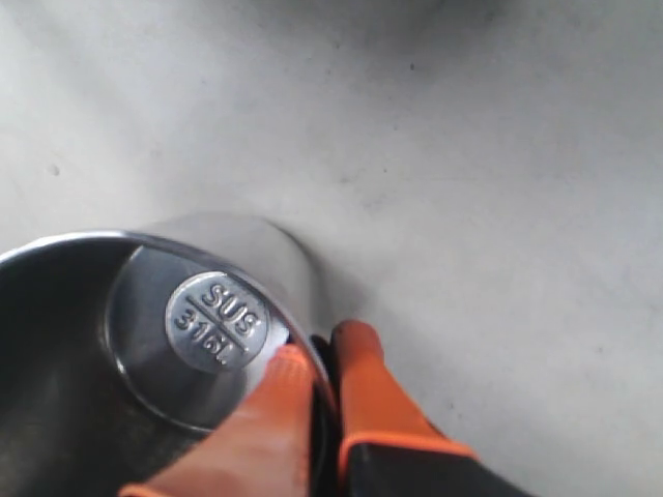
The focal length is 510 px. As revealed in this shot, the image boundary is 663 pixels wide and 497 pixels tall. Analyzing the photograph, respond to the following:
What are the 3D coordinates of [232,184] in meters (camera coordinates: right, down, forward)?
(-0.034, -0.015, 0.179)

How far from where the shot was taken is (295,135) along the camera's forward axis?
0.169 metres

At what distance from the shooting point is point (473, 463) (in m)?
0.067

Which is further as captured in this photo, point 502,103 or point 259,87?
point 259,87

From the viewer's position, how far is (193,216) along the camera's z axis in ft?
0.590

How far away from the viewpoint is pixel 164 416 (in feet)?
0.487

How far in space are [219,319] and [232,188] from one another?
5.0 cm

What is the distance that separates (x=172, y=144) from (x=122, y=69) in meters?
0.033

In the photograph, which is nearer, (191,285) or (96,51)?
(191,285)

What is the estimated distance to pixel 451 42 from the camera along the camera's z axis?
15.0 cm

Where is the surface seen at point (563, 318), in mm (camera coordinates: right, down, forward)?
(68, 26, 150)

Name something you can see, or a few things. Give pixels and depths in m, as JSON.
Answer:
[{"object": "mug", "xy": [198, 312], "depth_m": 0.149}]

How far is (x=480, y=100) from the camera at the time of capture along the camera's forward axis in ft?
0.490

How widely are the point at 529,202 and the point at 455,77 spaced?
0.140ft

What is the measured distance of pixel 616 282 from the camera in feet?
0.473

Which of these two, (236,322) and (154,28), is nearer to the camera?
(236,322)

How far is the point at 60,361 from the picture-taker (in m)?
0.134

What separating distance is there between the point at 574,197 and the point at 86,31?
6.96 inches
